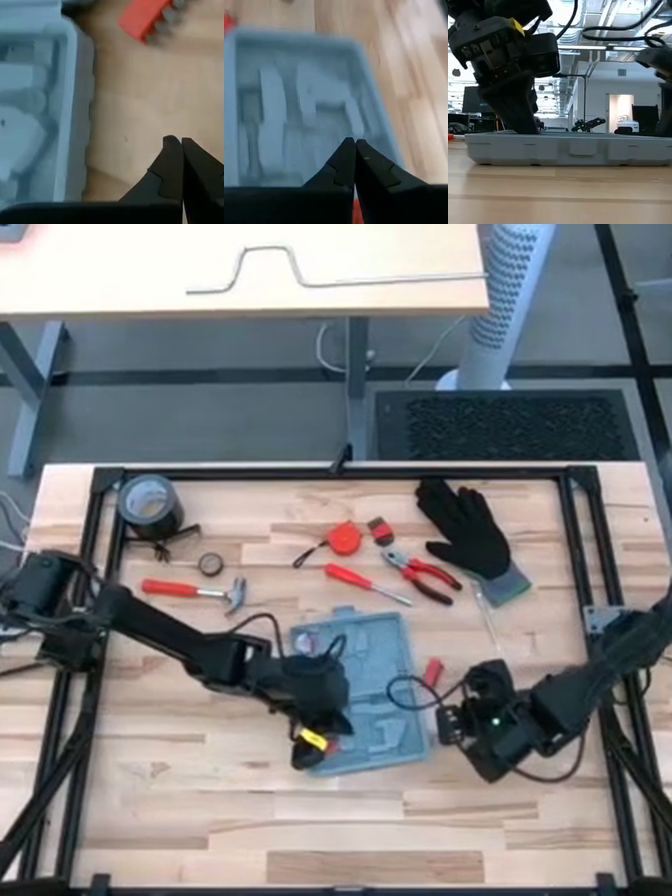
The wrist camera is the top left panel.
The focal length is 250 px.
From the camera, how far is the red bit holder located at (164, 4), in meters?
0.122 meters.

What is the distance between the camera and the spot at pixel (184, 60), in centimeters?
12.4 centimeters.

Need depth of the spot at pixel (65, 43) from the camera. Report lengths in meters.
0.155 meters.

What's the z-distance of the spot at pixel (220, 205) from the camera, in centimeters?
5.4 centimeters.

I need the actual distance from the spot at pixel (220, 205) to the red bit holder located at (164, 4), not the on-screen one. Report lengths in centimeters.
10.2 centimeters.

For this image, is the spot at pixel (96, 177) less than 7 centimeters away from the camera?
No.

